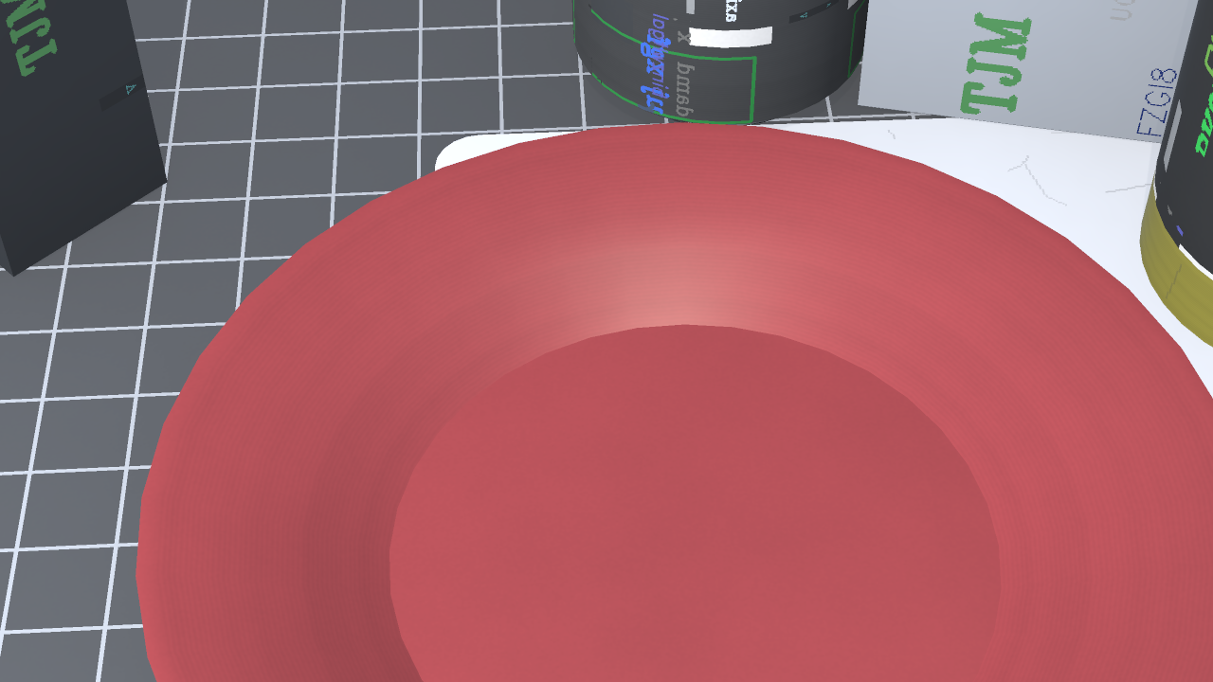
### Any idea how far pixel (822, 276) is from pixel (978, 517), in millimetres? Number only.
58

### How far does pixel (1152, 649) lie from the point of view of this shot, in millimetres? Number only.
323

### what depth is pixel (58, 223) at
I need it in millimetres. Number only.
400

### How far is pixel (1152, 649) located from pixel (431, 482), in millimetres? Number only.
124

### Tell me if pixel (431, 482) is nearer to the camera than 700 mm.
yes

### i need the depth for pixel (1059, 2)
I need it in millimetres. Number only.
401

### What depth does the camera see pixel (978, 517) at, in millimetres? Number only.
353

